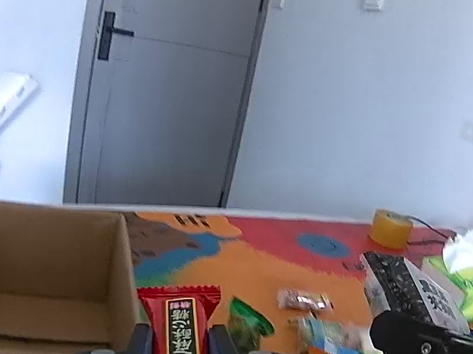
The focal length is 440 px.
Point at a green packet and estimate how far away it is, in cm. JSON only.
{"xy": [248, 322], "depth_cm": 36.7}
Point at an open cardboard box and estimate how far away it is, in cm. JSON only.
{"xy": [11, 273], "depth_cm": 37.9}
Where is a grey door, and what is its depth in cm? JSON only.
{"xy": [180, 35], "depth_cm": 183.0}
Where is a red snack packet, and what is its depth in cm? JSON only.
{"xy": [180, 338], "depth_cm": 13.5}
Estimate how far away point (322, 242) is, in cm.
67.3
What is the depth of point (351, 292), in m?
0.532
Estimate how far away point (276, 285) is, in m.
0.521
